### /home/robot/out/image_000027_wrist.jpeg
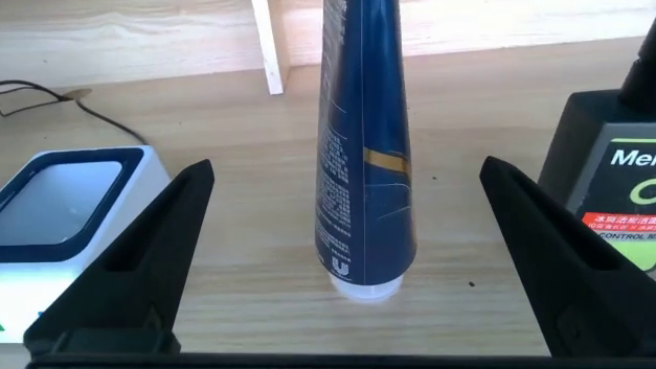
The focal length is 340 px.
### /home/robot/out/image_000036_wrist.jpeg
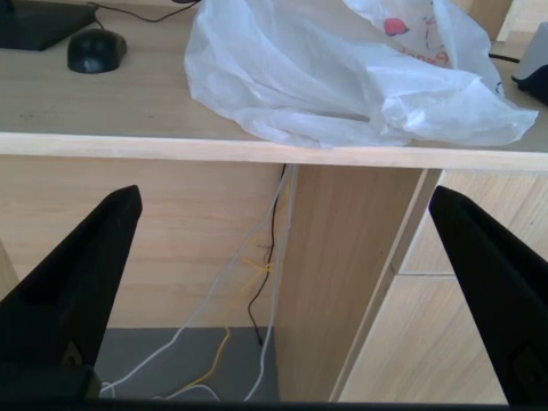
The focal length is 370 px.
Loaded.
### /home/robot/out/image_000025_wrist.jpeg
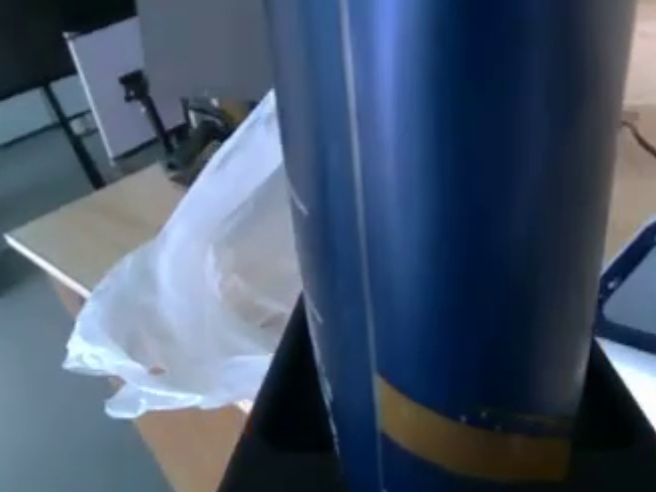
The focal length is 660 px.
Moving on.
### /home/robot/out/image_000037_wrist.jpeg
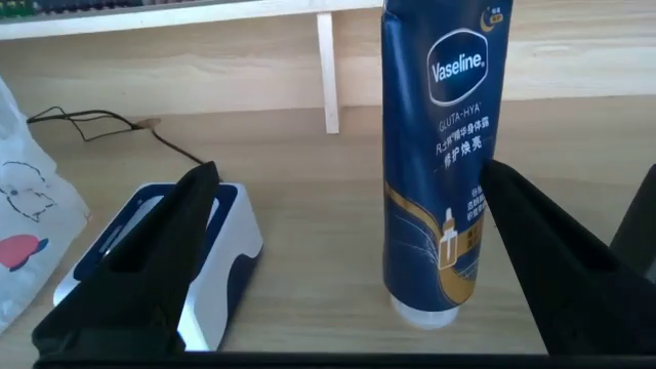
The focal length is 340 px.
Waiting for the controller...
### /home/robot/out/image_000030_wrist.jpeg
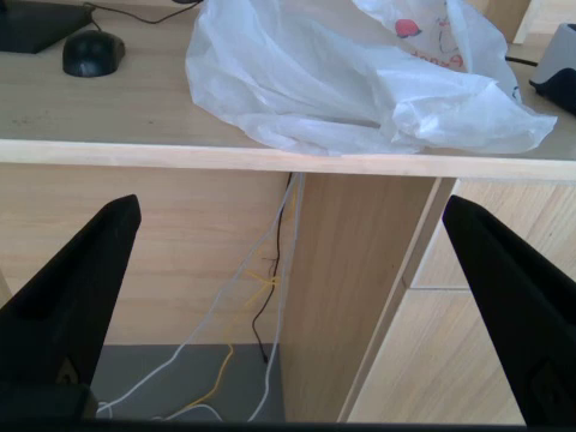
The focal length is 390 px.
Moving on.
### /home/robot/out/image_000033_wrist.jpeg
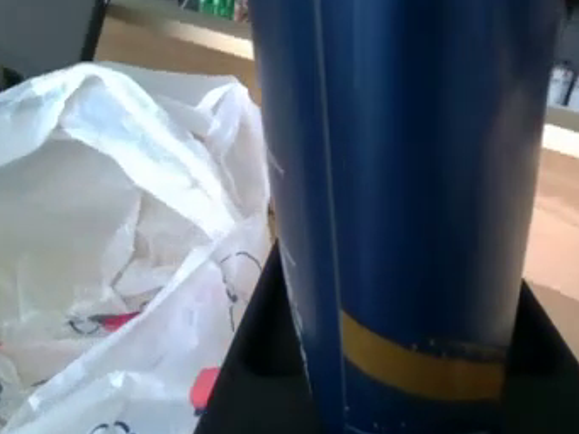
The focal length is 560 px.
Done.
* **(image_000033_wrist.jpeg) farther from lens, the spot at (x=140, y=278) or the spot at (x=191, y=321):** the spot at (x=140, y=278)
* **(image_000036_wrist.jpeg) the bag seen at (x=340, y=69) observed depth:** 0.241 metres
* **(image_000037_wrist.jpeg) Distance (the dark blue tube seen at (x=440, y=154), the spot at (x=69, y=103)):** 0.689 metres
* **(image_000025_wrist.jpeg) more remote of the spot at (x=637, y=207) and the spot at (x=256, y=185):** the spot at (x=256, y=185)
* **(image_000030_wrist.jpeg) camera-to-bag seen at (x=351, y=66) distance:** 0.234 metres
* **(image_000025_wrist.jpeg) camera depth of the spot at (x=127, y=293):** 0.478 metres
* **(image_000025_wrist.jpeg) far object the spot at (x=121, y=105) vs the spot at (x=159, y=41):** the spot at (x=121, y=105)
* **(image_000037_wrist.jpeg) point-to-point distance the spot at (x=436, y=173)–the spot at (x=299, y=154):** 0.274 metres
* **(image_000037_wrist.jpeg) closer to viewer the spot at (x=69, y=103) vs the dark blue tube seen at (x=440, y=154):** the dark blue tube seen at (x=440, y=154)
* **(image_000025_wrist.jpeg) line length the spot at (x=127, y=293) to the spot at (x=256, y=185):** 0.136 metres
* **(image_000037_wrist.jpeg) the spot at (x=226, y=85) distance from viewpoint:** 0.519 metres
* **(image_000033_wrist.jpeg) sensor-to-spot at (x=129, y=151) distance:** 0.369 metres
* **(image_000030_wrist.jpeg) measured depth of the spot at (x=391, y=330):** 0.458 metres
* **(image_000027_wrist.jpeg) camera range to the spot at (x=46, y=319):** 0.062 metres
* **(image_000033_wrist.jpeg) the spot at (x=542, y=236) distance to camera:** 0.498 metres
